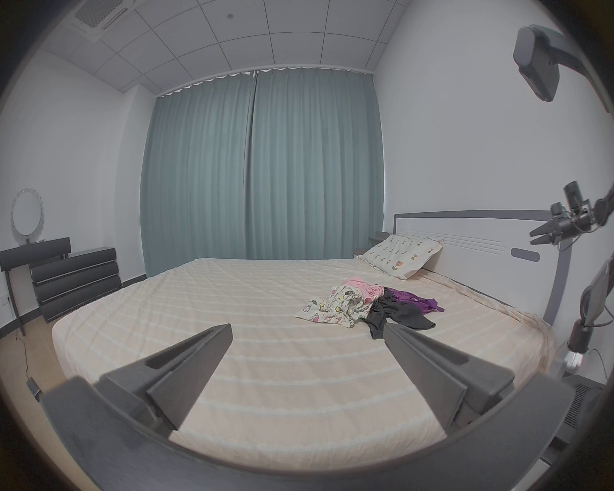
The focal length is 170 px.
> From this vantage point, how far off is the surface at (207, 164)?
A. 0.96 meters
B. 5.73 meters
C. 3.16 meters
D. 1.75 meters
D
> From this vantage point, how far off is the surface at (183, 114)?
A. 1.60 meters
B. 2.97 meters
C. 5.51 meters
A
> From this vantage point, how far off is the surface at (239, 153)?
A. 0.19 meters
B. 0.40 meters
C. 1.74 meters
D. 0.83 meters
C
